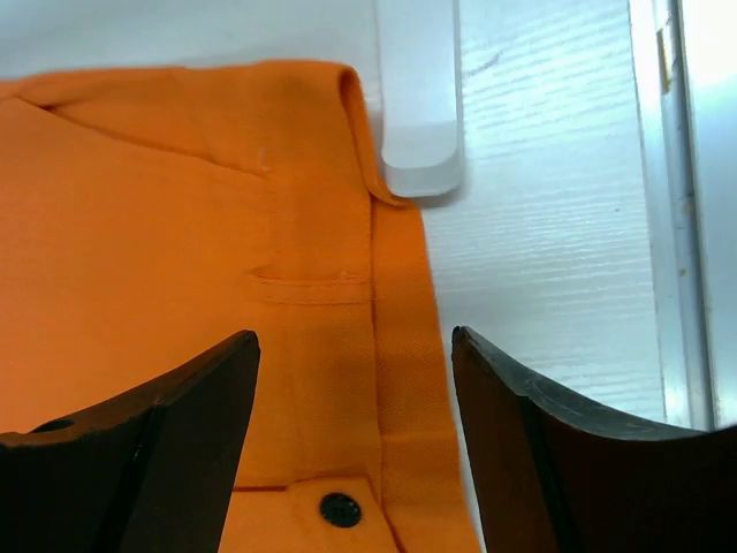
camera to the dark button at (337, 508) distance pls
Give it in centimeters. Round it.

21 centimeters

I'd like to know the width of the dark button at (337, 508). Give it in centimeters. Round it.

2 centimeters

